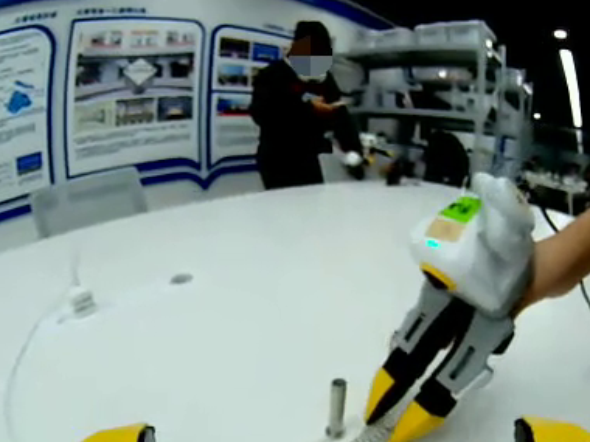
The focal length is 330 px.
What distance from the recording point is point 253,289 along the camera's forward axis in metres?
0.479

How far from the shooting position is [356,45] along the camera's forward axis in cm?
271.8

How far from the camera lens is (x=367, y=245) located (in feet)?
2.214

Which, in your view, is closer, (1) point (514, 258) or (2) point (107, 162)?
(1) point (514, 258)

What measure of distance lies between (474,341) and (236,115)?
94.35 inches

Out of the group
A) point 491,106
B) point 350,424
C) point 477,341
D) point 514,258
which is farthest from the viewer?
point 491,106

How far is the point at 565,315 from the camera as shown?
368 mm

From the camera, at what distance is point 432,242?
0.181 metres

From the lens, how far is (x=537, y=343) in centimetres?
31.4

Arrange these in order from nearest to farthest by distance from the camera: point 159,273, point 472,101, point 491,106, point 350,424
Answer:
point 350,424 → point 159,273 → point 472,101 → point 491,106

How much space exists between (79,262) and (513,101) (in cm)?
361.4

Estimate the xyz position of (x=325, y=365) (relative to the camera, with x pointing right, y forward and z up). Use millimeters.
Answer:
(29, 310, -146)

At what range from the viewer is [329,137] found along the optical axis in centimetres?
172.3

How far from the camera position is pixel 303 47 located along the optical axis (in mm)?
1502

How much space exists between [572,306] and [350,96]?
2.852 meters

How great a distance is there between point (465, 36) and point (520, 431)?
2630 mm

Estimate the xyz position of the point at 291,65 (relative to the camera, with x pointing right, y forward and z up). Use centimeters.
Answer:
(-3.6, 156.4, 80.3)

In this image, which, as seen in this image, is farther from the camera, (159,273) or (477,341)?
(159,273)

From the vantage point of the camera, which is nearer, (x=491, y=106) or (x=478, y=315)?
(x=478, y=315)

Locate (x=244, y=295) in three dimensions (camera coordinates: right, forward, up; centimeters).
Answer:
(-7.4, 46.2, -10.6)

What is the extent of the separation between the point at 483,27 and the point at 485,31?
39 millimetres

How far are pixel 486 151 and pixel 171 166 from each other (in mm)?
2228

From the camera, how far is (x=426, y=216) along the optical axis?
37.29 inches
